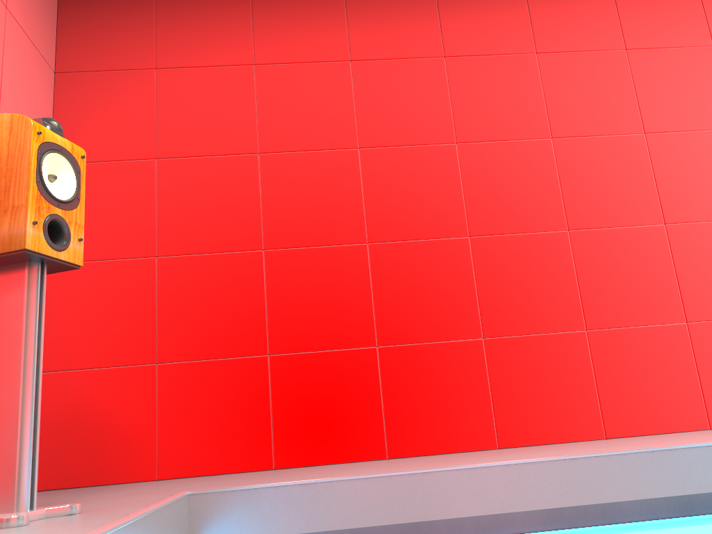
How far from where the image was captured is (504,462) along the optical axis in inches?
77.7

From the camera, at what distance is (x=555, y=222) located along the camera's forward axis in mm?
3060

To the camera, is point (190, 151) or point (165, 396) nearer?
point (165, 396)

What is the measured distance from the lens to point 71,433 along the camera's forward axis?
8.77ft

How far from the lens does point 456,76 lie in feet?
10.6

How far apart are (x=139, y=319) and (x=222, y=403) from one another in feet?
1.79

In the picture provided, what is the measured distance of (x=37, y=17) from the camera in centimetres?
294

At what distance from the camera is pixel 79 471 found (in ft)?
8.65

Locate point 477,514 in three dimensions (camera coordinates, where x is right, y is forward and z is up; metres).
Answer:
(0.38, 1.93, -0.78)

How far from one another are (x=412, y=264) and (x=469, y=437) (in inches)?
32.8

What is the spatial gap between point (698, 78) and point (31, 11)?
11.1 feet

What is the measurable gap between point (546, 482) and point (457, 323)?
1030mm

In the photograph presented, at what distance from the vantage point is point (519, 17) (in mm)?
3357

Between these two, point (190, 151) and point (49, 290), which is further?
point (190, 151)

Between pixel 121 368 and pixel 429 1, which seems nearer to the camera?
pixel 121 368

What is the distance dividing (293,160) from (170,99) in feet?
2.31

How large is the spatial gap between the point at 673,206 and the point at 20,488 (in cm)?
303

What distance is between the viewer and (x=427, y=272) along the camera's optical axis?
2953 millimetres

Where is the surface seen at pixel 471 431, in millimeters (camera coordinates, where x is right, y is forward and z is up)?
(521, 2776, -740)

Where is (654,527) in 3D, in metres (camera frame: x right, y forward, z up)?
(0.98, 2.02, -0.85)

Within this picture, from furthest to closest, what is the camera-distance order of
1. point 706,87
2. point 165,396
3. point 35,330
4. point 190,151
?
point 706,87 → point 190,151 → point 165,396 → point 35,330

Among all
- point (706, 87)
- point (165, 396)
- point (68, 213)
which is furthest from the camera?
point (706, 87)

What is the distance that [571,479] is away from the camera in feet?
6.47
